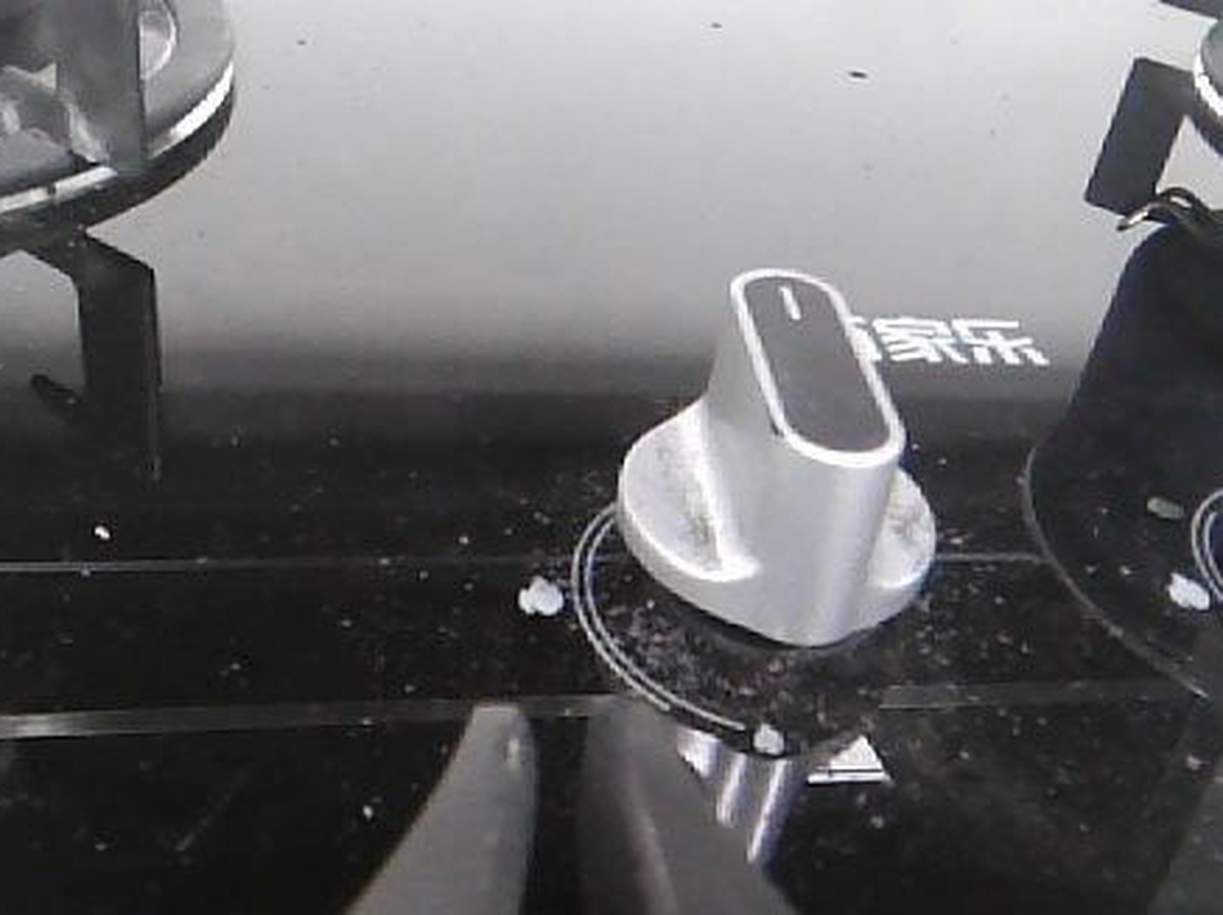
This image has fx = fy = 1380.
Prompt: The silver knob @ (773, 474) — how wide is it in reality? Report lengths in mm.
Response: Around 38 mm, I'd say.

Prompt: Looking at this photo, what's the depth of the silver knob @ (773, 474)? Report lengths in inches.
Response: Estimated at 6.5 in.

